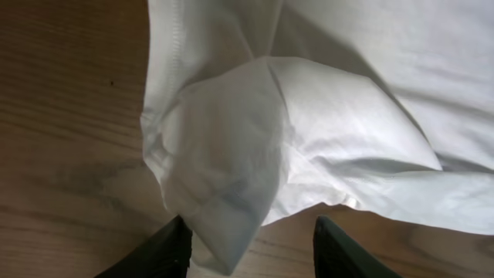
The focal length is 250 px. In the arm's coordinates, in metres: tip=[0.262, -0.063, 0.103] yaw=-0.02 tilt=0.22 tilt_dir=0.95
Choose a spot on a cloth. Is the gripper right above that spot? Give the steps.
Cloth: at (319, 99)
Where the gripper would land: (232, 148)
Error right in the image ≈ 0.069 m
Error up in the image ≈ 0.036 m
Image right, in the arm's axes = (cos(yaw), sin(yaw)) = (cos(-0.02), sin(-0.02)) = (1.000, -0.020)
Image up, in the arm's axes = (-sin(yaw), cos(yaw)) = (0.020, 1.000)
Move = error right · image right + error up · image up = 0.069 · (1.000, -0.020) + 0.036 · (0.020, 1.000) = (0.070, 0.035) m
Goal = tip + move = (0.262, -0.063) + (0.070, 0.035) = (0.332, -0.028) m
Distance to move = √(0.070² + 0.035²) = 0.078 m
Lined up (within 0.02 m)? 0.078 ≥ 0.02, so no
